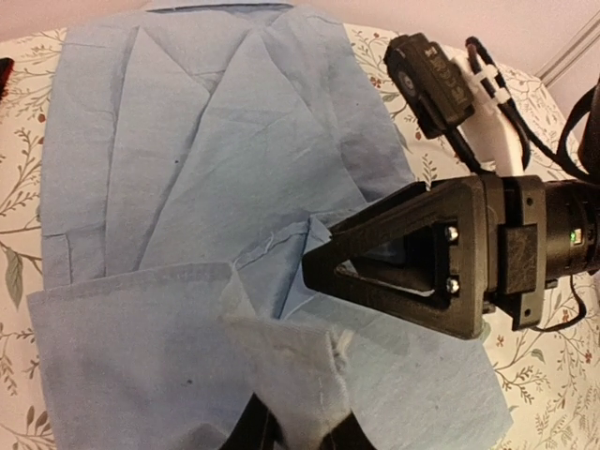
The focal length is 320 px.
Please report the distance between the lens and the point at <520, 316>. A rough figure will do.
10 centimetres
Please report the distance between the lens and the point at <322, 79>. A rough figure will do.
23 centimetres
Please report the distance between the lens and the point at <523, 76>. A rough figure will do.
43 centimetres
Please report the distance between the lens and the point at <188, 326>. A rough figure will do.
15 centimetres
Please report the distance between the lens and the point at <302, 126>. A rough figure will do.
21 centimetres
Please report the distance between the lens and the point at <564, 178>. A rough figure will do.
34 centimetres
